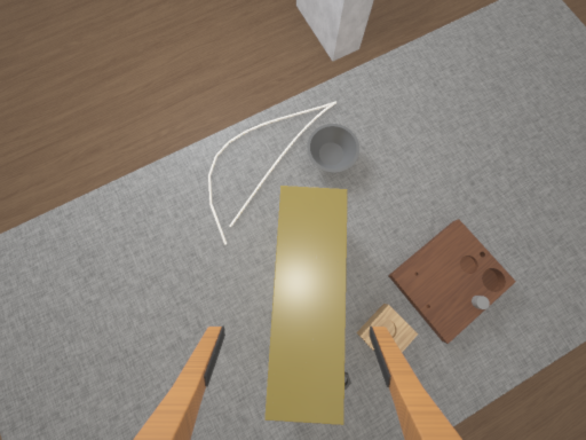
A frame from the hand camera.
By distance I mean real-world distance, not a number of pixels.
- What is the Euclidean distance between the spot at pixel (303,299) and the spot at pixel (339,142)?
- ~28 cm
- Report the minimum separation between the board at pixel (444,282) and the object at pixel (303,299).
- ~9 cm
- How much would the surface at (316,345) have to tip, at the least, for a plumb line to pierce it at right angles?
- ~0°
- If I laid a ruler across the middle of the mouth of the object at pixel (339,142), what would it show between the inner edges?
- ~7 cm
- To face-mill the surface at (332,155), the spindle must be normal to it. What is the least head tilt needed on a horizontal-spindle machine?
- ~90°
